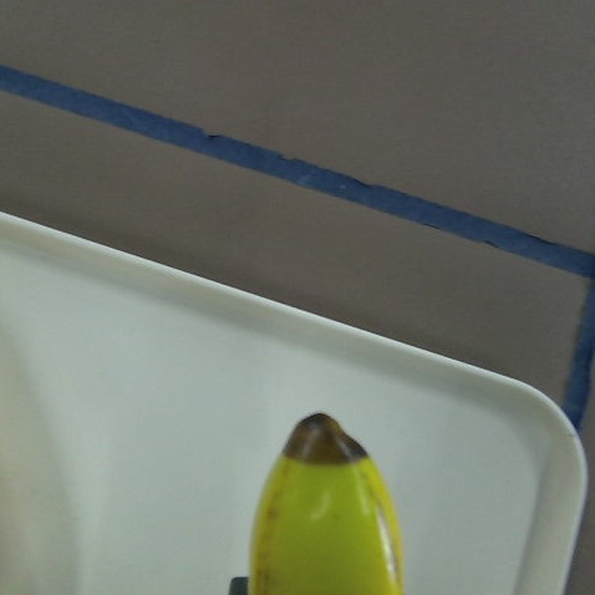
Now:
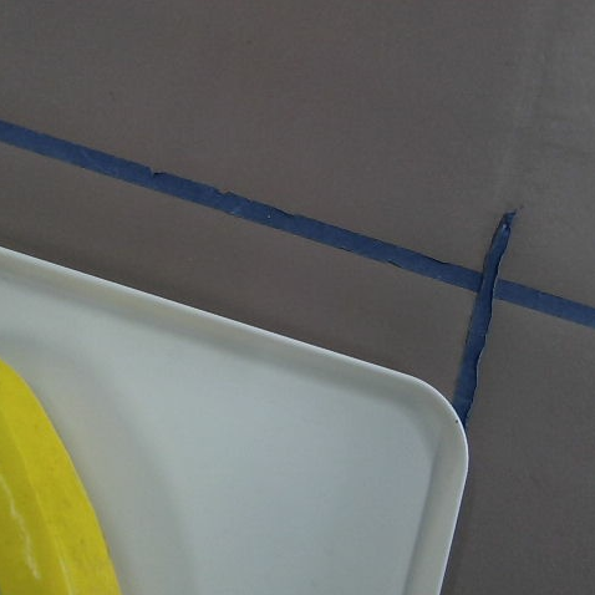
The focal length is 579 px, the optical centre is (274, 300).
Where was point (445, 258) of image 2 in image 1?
[552, 237]
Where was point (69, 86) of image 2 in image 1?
[109, 34]
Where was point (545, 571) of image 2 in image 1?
out of view
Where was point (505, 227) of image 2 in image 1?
out of view
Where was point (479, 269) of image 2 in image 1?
[593, 251]
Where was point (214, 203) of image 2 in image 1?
[279, 171]
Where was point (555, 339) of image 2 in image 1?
out of view
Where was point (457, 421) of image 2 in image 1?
[572, 434]
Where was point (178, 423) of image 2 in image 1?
[239, 430]
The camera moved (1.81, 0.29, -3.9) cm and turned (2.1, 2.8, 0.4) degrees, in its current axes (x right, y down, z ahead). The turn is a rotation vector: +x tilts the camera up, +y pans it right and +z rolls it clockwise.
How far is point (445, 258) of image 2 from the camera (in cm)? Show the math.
Match in image 1: (552, 237)
Lens distortion: small
With the camera's turn undone = (552, 237) rotated by (-2.1, -2.8, -0.4) degrees = (517, 258)
Shift in x = 517 - 445 = 72 px
Pixels from centre = 517 - 274 = 243 px
Depth = (focal length * move right - pixels from centre * move ahead) / shift = (579 * 1.81 - 243 * (-3.9)) / 72 = (1047.99 - (-947.7)) / 72 = 1995.69 / 72 = 27.7 cm
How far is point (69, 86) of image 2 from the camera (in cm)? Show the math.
Match in image 1: (109, 34)
Lens distortion: small
With the camera's turn undone = (109, 34) rotated by (-2.1, -2.8, -0.4) degrees = (79, 57)
Shift in y = 57 - 86 = -29 px
Pixels from centre = 57 - 300 = -243 px
Depth = (focal length * move down - pixels from centre * move ahead) / shift = (579 * 0.29 - (-243) * (-3.9)) / (-29) = (167.91 - 947.7) / (-29) = -779.79 / (-29) = 26.9 cm
